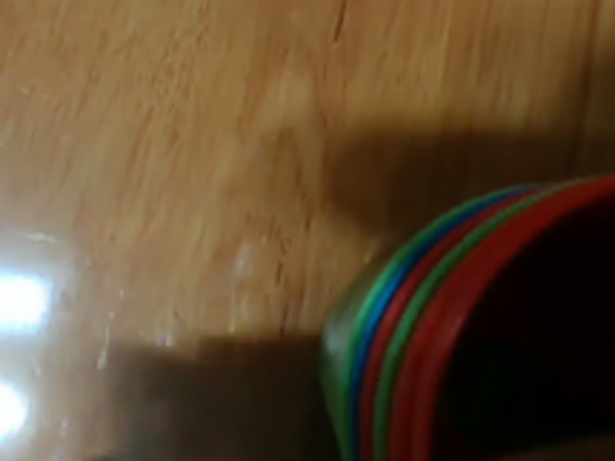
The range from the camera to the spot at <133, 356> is 12.1 inches.
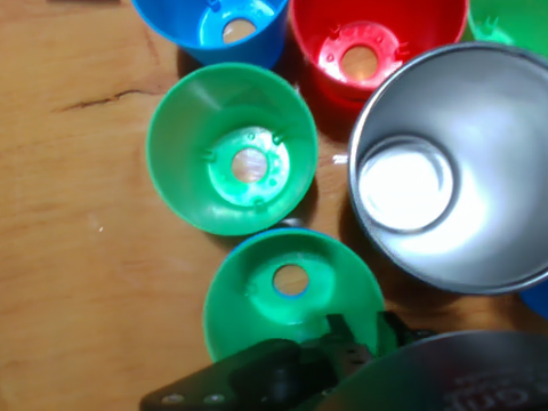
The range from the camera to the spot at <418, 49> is 11.6 inches.
